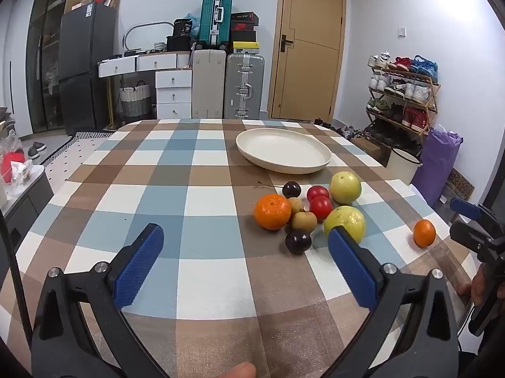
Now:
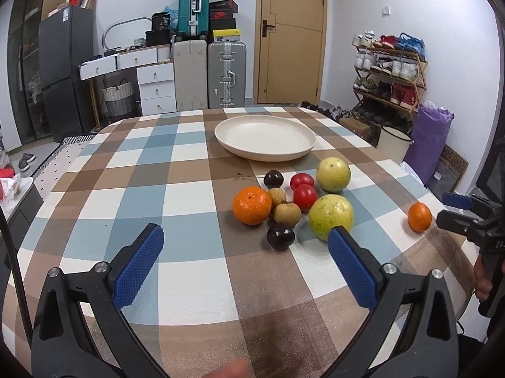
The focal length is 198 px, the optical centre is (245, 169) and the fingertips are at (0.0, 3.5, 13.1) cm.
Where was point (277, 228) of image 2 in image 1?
[295, 234]
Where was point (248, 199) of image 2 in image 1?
[270, 205]
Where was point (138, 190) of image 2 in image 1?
[159, 189]
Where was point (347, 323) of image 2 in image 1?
[354, 324]
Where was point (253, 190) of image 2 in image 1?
[275, 197]
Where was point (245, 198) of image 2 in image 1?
[267, 204]
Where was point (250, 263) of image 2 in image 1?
[268, 265]
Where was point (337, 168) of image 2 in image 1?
[349, 180]
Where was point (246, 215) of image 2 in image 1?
[267, 220]
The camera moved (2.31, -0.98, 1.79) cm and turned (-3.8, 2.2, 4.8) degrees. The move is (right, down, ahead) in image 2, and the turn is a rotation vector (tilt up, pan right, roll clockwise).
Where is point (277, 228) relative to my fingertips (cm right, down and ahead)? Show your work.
In image 1: (295, 234)
Lens distortion: too large to triangulate
Estimated depth ≈ 22.8 cm
Right of the camera ≈ 3.9 cm
Down from the camera ≈ 7.2 cm
Offset = (right, down, depth) − fingertips = (3.9, 7.2, 22.8) − (0.0, 3.5, 13.1) = (3.9, 3.7, 9.7) cm
Between the fingers? no
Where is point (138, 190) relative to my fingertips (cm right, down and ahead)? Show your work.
In image 1: (159, 189)
Lens distortion: too large to triangulate
Estimated depth ≈ 31.4 cm
Right of the camera ≈ -19.0 cm
Down from the camera ≈ 3.8 cm
Offset = (right, down, depth) − fingertips = (-19.0, 3.8, 31.4) − (0.0, 3.5, 13.1) = (-19.0, 0.3, 18.3) cm
Between the fingers? no
